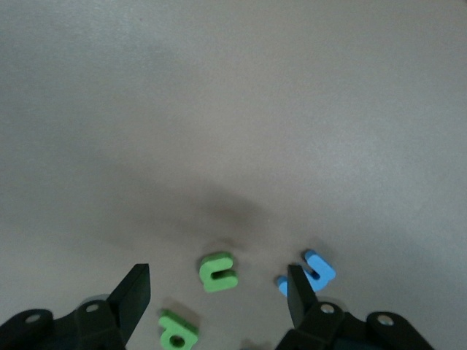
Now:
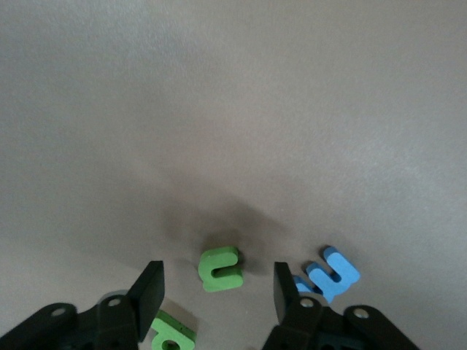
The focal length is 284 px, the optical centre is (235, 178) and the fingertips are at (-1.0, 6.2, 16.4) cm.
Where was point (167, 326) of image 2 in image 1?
[173, 323]
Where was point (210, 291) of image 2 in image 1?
[210, 291]
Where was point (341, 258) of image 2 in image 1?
[320, 259]
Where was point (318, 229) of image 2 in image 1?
[299, 235]
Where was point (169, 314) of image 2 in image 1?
[175, 312]
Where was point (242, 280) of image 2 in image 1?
[237, 281]
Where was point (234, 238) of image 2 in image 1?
[228, 243]
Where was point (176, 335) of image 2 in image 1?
[182, 331]
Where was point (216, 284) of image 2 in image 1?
[214, 285]
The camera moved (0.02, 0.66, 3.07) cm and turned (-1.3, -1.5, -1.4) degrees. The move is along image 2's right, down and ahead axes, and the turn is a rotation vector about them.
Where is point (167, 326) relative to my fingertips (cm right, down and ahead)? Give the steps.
Same point in image 1: (173, 323)
Lens distortion: small
Without the rotation = (173, 323) rotated by (1.3, 1.5, 1.4) degrees = (178, 313)
Shift in y = 313 − 326 = -13 px
Pixels from centre = 313 − 178 = 135 px
Depth = (focal length × move down − pixels from centre × move ahead) ÷ shift = (284 × 0.66 − 135 × 3.07) ÷ (-13) = (187.44 − 414.45) ÷ (-13) = -227.01 ÷ (-13) = 17.5 cm
Right of the camera = (x − centre x) × depth ÷ focal length = (167 − 235) × 17.5 ÷ 284 = -4.2 cm
Down from the camera = (y − centre y) × depth ÷ focal length = (326 − 178) × 17.5 ÷ 284 = 9.1 cm
Offset = (right, down, depth) − fingertips = (-4.2, 9.1, 17.5) − (-1.0, 6.2, 16.4) = (-3.2, 2.9, 1.1) cm
If I closed now, would that point be between the fingertips? no
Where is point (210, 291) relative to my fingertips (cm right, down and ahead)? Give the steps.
Same point in image 1: (210, 291)
Lens distortion: small
Without the rotation = (210, 291) rotated by (1.3, 1.5, 1.4) degrees = (215, 283)
Shift in y = 283 − 291 = -8 px, too small to triangulate
Depth ≈ 16.5 cm
Right of the camera = (x − centre x) × depth ÷ focal length = (210 − 235) × 16.5 ÷ 284 = -1.5 cm
Down from the camera = (y − centre y) × depth ÷ focal length = (291 − 178) × 16.5 ÷ 284 = 6.6 cm
Offset = (right, down, depth) − fingertips = (-1.5, 6.6, 16.5) − (-1.0, 6.2, 16.4) = (-0.5, 0.4, 0.1) cm
If I closed now, would that point be between the fingertips? yes
